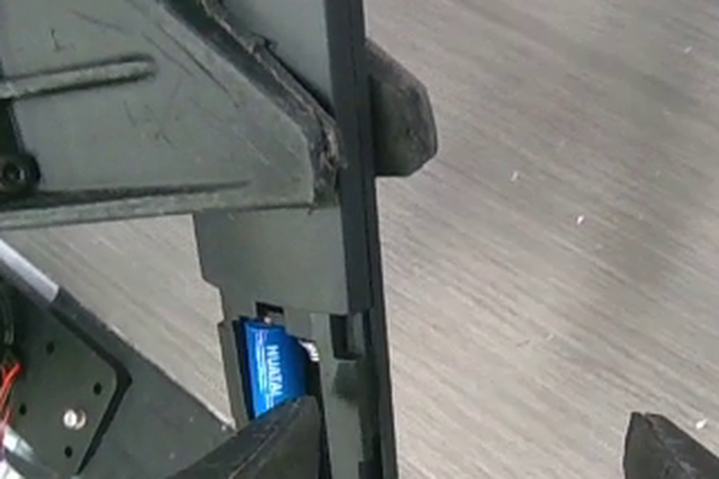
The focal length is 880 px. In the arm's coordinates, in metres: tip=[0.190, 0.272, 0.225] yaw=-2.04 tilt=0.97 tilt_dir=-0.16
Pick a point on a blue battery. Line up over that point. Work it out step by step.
Blue battery: pixel (274, 357)
Going straight down, the gripper lands at: (700, 385)
Error right in the picture ~ -0.039 m
Error up in the picture ~ 0.012 m
Picture right, in the arm's axes = (cos(yaw), sin(yaw)) = (cos(-2.04), sin(-2.04)) = (-0.452, -0.892)
Picture up, in the arm's axes = (-sin(yaw), cos(yaw)) = (0.892, -0.452)
Move = error right * picture right + error up * picture up = -0.039 * (-0.452, -0.892) + 0.012 * (0.892, -0.452) = (0.028, 0.029) m
Target = tip + move = (0.190, 0.272) + (0.028, 0.029) = (0.218, 0.301) m
Length of the move = sqrt(0.028**2 + 0.029**2) = 0.040 m
Lined up before moving (within 0.02 m)? 0.040 >= 0.02, so no
